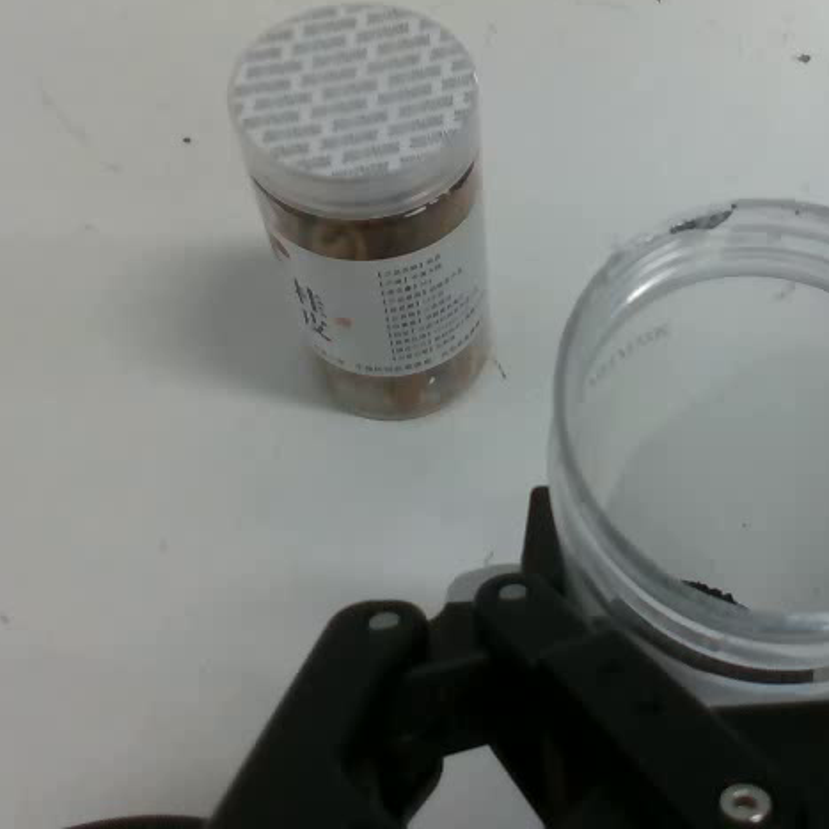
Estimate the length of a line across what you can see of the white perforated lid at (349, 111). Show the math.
Real size ≈ 6.1 cm
Endpoints: (232, 116), (476, 106)
Apparent size = sqrt((476 - 232)^2 + (116 - 106)^2) = 244 px
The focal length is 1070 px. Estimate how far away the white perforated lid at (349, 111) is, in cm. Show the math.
Depth = focal length * real size / apparent size = 1070 * 6.1 / 244 = 26.8 cm
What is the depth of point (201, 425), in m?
0.36
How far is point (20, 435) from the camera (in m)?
0.35
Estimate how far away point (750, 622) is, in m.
0.14
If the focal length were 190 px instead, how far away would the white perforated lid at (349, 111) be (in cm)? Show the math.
Depth = focal length * real size / apparent size = 190 * 6.1 / 244 = 4.8 cm
